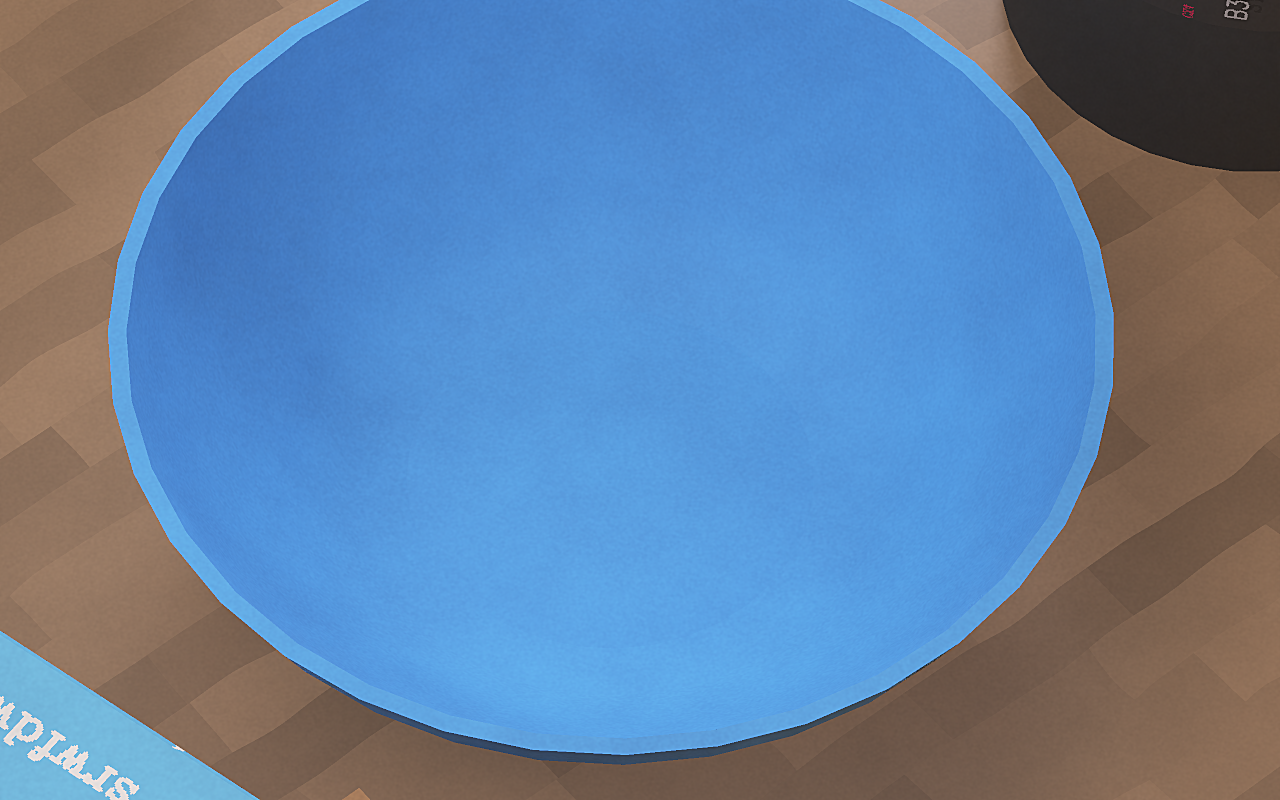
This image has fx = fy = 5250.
Q: camera to point (x=802, y=214) distance pls
Tell me briefly.
A: The range from the camera to point (x=802, y=214) is 91.3 centimetres.
Q: Distance from camera to point (x=1101, y=501): does it exceed 42 centimetres?
A: Yes
Q: What's the z-distance of the bowl at pixel (x=611, y=361) from the camera? Tell me briefly.
A: Relative to the camera, the bowl at pixel (x=611, y=361) sits at a depth of 90.9 centimetres.
